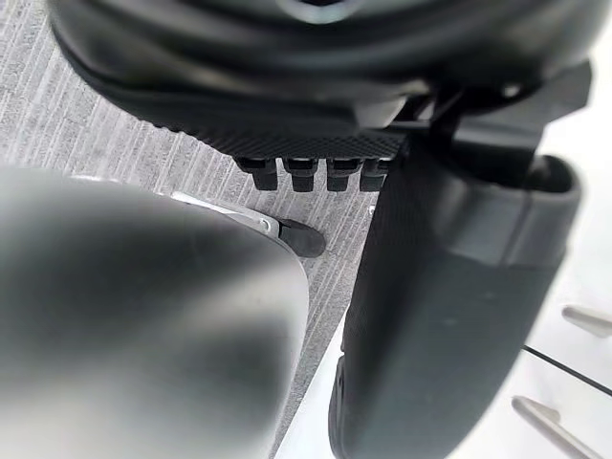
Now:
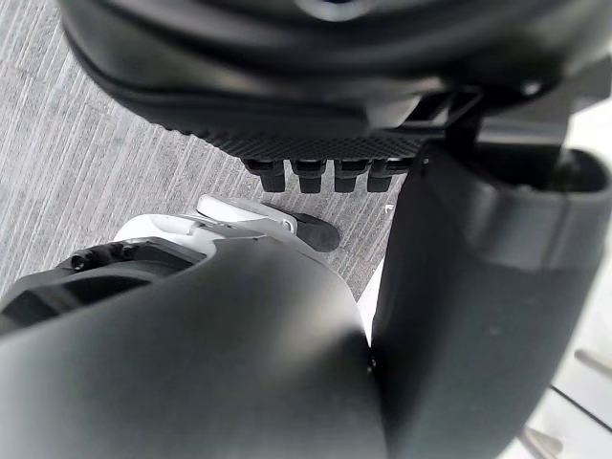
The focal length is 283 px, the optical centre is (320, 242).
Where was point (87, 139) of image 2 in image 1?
[66, 152]
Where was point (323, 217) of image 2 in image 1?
[308, 222]
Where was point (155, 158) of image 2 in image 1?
[136, 168]
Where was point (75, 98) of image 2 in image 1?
[53, 113]
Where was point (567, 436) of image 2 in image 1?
[564, 404]
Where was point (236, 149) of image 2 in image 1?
on the gripper
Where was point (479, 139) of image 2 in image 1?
moved
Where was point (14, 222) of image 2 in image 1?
out of view
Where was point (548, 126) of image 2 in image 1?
moved
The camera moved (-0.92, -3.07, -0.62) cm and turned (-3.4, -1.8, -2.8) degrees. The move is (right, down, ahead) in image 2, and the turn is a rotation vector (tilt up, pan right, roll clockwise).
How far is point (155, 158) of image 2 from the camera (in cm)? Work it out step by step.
Match in image 1: (136, 168)
Lens distortion: small
Corrected for the turn = (136, 168) rotated by (3.4, 1.8, 2.8) degrees = (149, 143)
Disparity in y = 143 - 158 = -15 px
Pixels from centre = 143 - 242 = -99 px
Depth = (focal length * move down - pixels from centre * move ahead) / disparity = (283 * (-3.07) - (-99) * (-0.62)) / (-15) = (-868.81 - 61.38) / (-15) = -930.19 / (-15) = 62.0 cm
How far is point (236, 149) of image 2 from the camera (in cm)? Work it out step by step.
Match in image 1: it moves with the camera, so can't triangulate
Depth by eye: about 7.8 cm
